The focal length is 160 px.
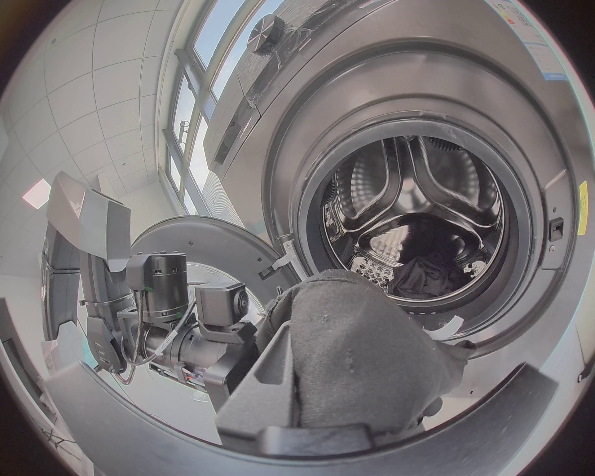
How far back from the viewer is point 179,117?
1583 millimetres

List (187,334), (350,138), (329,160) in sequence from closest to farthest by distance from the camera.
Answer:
(187,334), (350,138), (329,160)

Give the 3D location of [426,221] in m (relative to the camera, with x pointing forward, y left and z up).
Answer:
(0.361, -0.346, 0.043)

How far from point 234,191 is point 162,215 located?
3.754 m

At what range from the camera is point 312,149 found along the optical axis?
181 millimetres

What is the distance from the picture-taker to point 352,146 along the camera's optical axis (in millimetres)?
146

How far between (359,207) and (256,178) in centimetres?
34.6

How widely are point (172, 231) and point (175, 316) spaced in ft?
0.624

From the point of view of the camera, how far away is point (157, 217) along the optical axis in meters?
2.734

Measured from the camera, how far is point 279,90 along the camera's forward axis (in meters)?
0.148

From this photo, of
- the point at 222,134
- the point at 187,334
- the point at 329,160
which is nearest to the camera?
the point at 187,334

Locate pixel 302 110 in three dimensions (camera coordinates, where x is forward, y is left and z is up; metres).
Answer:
(0.158, -0.006, 0.148)

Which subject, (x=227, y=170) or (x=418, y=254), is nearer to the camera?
(x=227, y=170)

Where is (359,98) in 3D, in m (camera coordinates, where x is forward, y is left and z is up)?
(0.121, -0.059, 0.136)

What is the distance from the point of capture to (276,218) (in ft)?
0.924

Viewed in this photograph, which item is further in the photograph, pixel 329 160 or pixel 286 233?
pixel 286 233

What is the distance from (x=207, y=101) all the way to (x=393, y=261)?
5.988 feet

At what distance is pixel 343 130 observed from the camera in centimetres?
14.8

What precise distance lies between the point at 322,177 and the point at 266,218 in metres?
0.139

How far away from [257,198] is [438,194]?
41.3 cm

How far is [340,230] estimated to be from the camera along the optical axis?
0.554 metres

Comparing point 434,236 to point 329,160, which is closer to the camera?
point 329,160

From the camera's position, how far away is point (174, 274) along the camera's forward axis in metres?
0.122
